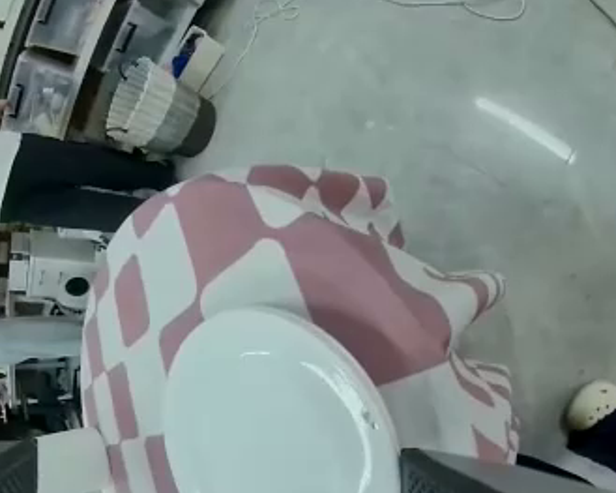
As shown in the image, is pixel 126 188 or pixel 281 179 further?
pixel 126 188

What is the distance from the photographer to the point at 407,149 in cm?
81.0

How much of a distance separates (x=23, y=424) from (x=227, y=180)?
286.0 cm

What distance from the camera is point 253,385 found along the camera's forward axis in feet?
0.37

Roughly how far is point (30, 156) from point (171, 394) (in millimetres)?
1270

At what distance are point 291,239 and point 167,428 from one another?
0.14 metres

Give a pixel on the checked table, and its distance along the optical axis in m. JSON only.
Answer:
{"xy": [156, 287], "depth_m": 0.187}

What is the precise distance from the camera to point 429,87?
793 millimetres

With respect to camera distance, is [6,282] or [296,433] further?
[6,282]

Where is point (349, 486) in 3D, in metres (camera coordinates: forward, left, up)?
(0.085, -0.022, -0.085)

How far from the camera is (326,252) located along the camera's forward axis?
12.2 cm

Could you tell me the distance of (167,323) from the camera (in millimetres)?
173

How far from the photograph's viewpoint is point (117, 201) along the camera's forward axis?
3.585 ft

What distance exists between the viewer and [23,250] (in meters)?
1.36

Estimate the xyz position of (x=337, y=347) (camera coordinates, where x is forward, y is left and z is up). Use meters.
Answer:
(0.096, -0.012, -0.034)

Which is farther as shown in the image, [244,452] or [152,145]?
[152,145]

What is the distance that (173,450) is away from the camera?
134 mm

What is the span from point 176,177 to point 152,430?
4.854ft
